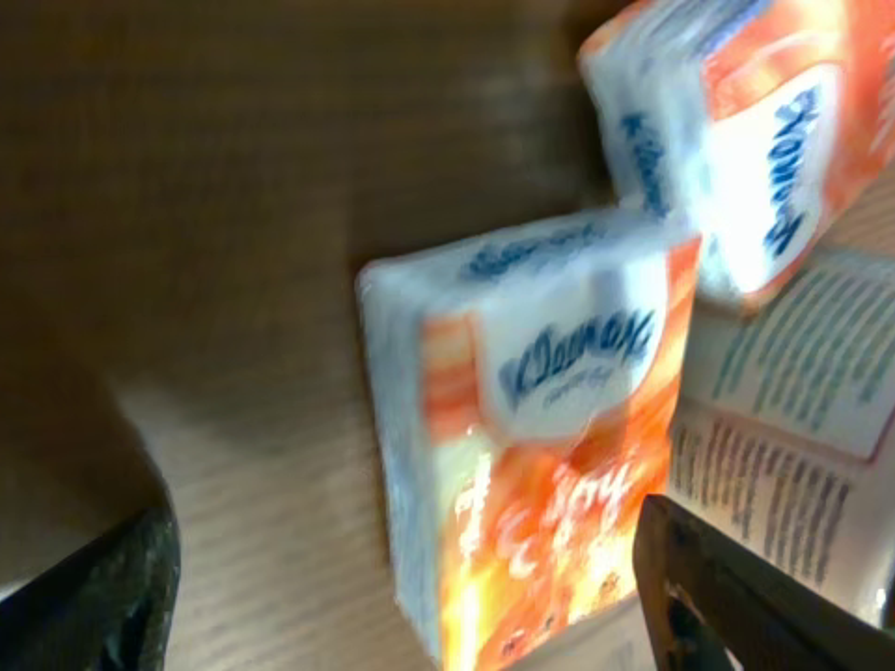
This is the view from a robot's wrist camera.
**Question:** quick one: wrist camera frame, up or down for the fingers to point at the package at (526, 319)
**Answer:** up

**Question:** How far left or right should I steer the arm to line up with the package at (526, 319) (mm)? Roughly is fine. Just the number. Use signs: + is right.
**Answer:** 18

